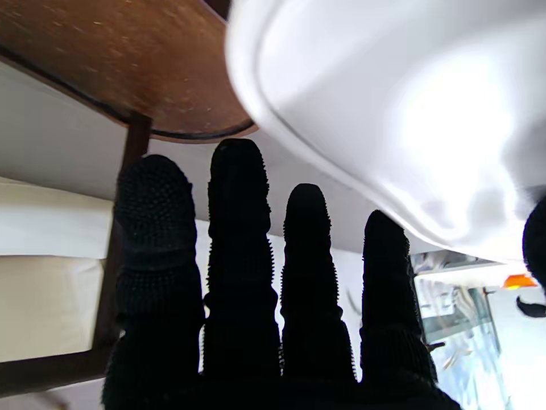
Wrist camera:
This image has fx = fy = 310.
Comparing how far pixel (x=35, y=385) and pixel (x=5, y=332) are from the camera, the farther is pixel (x=5, y=332).
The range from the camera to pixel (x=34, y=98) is 20.2 centimetres.
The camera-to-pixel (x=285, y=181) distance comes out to 33.7 centimetres.
